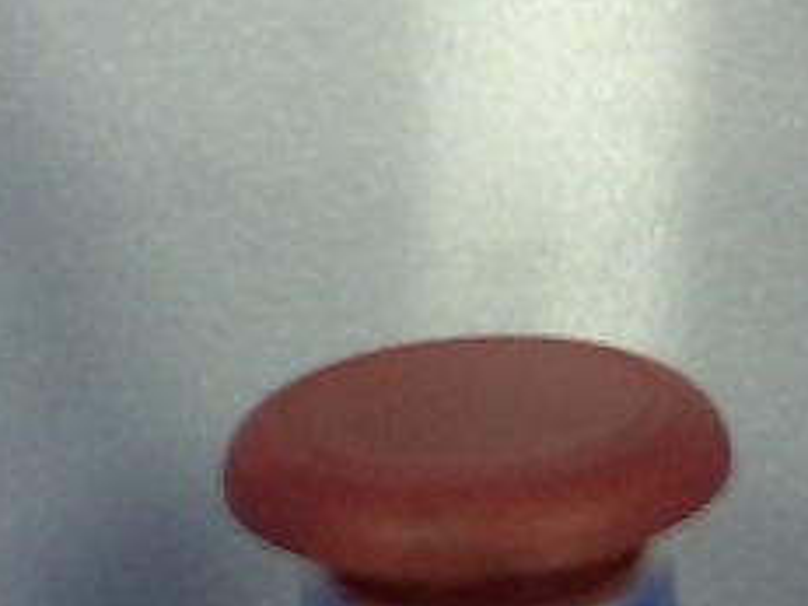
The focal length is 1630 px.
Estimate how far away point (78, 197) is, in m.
0.169
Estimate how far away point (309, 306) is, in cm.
17.0
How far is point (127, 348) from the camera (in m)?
0.172
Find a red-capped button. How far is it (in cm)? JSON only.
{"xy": [491, 471], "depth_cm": 13.3}
